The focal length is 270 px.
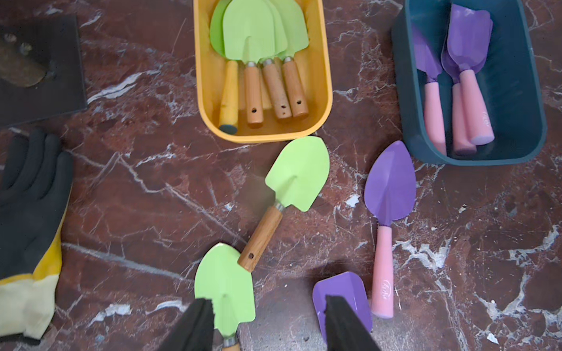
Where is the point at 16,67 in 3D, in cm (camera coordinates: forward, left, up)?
(31.4, 33.7, 12.9)

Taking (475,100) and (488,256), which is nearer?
(475,100)

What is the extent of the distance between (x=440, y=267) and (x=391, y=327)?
103mm

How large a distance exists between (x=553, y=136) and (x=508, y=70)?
132mm

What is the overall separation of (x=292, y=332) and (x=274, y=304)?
0.129 ft

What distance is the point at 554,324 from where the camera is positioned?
393 millimetres

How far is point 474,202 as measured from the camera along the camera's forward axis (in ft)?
1.32

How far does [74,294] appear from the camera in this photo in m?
0.34

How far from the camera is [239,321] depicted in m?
0.35

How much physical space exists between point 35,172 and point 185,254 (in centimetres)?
21.2

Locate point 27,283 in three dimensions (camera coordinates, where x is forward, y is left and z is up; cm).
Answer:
(32.4, 32.0, -12.7)

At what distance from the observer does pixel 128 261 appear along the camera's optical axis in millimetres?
345

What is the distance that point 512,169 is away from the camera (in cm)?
41.3

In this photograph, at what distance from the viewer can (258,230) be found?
0.34m

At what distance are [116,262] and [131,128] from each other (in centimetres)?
17.0

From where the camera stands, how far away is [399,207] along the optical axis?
0.38 metres

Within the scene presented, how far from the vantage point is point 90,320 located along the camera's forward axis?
0.33m

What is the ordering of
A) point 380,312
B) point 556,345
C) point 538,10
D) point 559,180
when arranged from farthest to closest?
point 538,10, point 559,180, point 556,345, point 380,312

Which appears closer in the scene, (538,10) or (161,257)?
(161,257)

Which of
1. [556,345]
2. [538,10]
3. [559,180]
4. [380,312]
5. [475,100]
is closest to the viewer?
[380,312]

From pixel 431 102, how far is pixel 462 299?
0.26 meters

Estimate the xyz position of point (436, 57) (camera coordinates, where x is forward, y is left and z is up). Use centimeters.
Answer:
(40.3, -23.1, 16.7)

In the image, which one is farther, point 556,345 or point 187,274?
point 556,345
